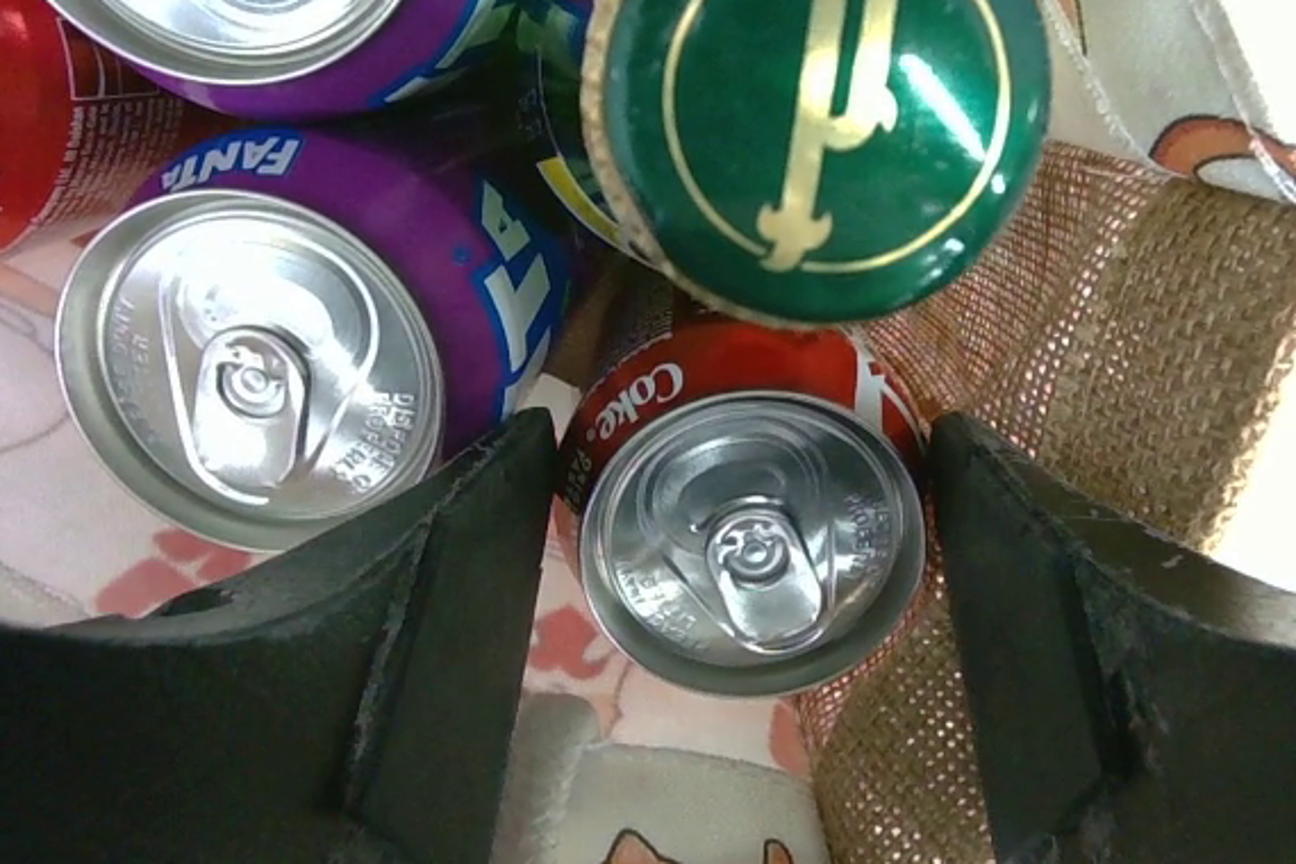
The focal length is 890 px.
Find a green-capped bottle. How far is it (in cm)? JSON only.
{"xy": [815, 92], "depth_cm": 6.7}
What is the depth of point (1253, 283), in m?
0.106
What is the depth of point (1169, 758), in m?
0.065
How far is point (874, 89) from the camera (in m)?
0.067
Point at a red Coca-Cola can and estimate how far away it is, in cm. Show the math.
Position in the image: (740, 519)
Endpoints: (563, 452), (924, 554)
Apparent size = √((924 − 563)² + (554 − 452)²) = 375 px
Actual size ≈ 5.8 cm
Distance = focal length × actual size ÷ apparent size = 890 × 5.8 ÷ 375 = 13.8 cm
